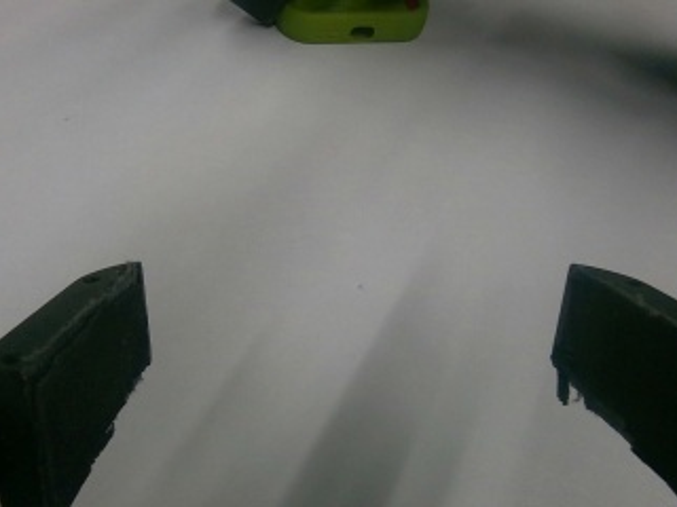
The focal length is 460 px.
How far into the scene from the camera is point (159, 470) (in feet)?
0.386

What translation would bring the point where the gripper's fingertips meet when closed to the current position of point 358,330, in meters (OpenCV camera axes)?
(0.004, 0.017, 0.034)

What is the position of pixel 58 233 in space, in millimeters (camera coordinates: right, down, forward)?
(-92, -7, 145)

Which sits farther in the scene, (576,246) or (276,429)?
(576,246)

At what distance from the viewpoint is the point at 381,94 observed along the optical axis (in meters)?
0.207

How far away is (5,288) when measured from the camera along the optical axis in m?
0.133

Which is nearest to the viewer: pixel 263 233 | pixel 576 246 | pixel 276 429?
pixel 276 429

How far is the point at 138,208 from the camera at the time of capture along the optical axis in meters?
0.155

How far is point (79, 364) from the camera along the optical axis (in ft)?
0.217

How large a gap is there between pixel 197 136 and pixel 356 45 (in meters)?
0.095

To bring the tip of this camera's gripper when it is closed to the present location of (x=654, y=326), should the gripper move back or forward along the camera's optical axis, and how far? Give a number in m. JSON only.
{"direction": "back", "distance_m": 0.039}

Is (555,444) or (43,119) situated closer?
(555,444)

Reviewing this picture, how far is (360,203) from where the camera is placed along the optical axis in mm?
174

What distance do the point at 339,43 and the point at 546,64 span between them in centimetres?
10.9

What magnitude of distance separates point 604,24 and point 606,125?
89 millimetres

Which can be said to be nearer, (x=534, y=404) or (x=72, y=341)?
(x=72, y=341)

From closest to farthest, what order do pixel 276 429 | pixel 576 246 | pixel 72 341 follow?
1. pixel 72 341
2. pixel 276 429
3. pixel 576 246

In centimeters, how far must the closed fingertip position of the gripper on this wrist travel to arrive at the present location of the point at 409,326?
4.6

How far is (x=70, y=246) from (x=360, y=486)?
11.5cm

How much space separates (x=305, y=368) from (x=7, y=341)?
0.089m

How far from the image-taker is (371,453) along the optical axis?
130 mm

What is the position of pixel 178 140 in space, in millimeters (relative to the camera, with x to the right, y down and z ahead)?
(-62, -43, 173)

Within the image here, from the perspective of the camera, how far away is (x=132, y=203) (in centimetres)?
15.5

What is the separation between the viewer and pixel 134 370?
0.084m

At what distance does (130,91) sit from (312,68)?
0.079 meters

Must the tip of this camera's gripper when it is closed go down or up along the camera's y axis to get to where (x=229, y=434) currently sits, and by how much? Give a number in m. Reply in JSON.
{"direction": "down", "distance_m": 0.043}

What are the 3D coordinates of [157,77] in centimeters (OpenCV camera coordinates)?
(-7.6, -7.4, 18.8)
